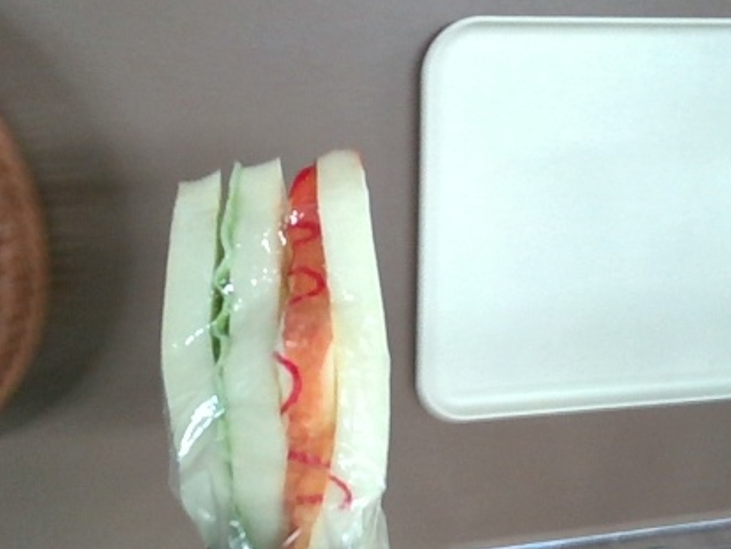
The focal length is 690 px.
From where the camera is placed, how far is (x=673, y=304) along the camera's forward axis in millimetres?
483

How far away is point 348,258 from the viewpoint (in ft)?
0.422

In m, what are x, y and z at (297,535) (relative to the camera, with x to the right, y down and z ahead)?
(-0.012, 0.046, 0.120)

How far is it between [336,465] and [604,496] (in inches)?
18.46

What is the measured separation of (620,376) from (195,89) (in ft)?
1.154

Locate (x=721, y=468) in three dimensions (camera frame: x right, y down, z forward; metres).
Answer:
(0.283, 0.155, 0.534)

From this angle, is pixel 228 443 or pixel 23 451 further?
pixel 23 451

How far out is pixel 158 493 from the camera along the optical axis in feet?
1.566

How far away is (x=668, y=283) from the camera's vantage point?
477mm

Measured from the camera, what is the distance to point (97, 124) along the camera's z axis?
1.314ft

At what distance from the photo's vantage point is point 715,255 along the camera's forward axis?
1.559ft

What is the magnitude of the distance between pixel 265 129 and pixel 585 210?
0.214 meters

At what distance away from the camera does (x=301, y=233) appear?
13.1 cm

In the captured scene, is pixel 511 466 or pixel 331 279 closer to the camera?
pixel 331 279

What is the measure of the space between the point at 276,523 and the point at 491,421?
0.393m

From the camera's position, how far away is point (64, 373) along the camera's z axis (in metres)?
0.443

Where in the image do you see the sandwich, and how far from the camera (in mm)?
[281,368], 124 mm

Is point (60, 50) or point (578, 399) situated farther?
point (578, 399)
